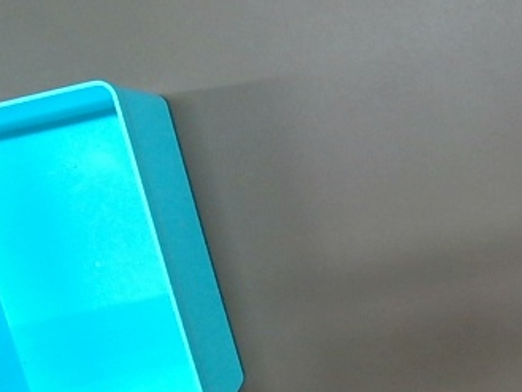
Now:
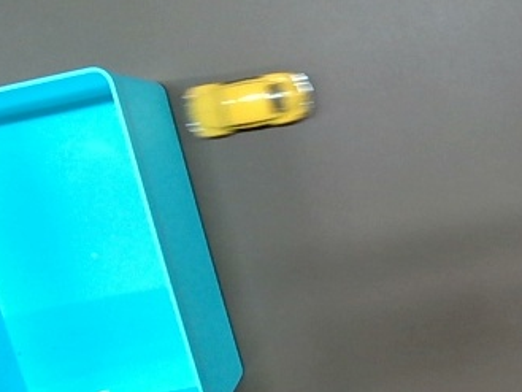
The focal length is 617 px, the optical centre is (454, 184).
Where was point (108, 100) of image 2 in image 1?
[112, 113]
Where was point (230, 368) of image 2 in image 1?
[231, 374]
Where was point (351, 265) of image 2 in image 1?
[349, 272]
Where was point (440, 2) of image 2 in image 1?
[432, 14]
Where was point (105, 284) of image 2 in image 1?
[109, 293]
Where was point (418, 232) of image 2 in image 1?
[413, 238]
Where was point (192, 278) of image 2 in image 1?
[193, 285]
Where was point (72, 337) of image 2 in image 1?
[76, 345]
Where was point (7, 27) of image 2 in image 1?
[14, 44]
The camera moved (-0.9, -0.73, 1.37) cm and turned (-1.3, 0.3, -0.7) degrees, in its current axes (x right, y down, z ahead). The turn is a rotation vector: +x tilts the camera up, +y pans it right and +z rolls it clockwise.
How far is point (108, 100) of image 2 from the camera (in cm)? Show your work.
Match in image 1: (112, 113)
Lens distortion: small
Corrected for the turn = (112, 113) rotated by (1.3, -0.3, 0.7) degrees = (108, 94)
Parallax in y = 94 - 100 = -6 px, too small to triangulate
Depth by eye ≈ 57.8 cm
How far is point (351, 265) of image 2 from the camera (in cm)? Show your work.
Match in image 1: (349, 272)
Lens distortion: small
Corrected for the turn = (349, 272) rotated by (1.3, -0.3, 0.7) degrees = (345, 257)
Parallax in y = 257 - 265 = -8 px, too small to triangulate
Depth by eye ≈ 59.6 cm
